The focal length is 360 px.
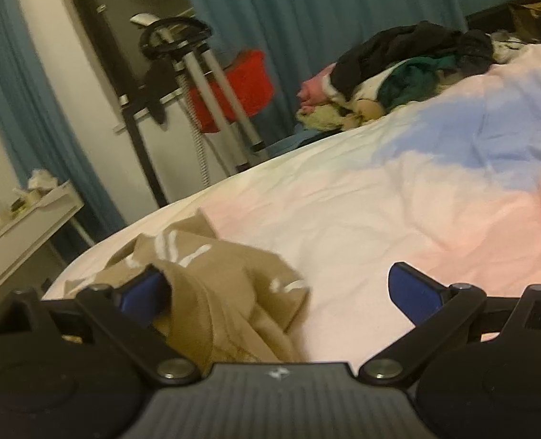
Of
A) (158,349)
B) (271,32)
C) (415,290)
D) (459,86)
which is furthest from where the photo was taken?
(271,32)

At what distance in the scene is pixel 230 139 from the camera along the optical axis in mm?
1061

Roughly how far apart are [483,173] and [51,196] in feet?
5.605

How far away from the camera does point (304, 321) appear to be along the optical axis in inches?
10.20

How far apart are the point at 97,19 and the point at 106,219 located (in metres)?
1.095

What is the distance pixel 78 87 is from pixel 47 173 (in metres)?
0.480

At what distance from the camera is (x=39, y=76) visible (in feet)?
4.825

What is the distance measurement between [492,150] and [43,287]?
2020 mm

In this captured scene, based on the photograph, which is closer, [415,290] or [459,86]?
[415,290]

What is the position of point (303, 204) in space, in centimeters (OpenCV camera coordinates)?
(3.9, -1.8, 42.3)

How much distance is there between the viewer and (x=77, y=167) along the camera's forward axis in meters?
1.653

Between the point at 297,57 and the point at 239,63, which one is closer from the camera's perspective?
the point at 239,63

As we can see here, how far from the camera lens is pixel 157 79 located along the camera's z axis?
158.4cm

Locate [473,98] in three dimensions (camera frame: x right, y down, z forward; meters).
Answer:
(0.285, -0.164, 0.416)

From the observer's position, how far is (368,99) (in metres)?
1.061

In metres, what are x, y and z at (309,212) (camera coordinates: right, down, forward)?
(0.044, -0.007, 0.395)

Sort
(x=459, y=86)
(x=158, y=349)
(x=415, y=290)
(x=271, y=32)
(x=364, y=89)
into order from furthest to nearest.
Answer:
(x=271, y=32) > (x=364, y=89) > (x=459, y=86) > (x=415, y=290) > (x=158, y=349)

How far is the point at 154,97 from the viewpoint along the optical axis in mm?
1581

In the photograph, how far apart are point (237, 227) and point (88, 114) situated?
1.594 meters

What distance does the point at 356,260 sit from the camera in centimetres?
29.2

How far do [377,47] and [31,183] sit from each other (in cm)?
170.0

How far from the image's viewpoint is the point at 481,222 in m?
0.252

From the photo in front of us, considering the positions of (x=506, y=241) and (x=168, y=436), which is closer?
(x=168, y=436)
